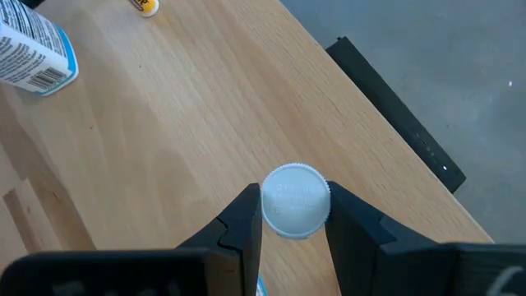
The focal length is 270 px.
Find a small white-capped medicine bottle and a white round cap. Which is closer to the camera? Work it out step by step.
Small white-capped medicine bottle: pixel (39, 67), depth ≈ 16.8 cm
White round cap: pixel (294, 187), depth ≈ 9.7 cm
Depths: 9.7 < 16.8
Closer: white round cap
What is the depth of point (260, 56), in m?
0.18
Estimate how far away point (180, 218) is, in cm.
16.7
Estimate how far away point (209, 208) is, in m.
0.17
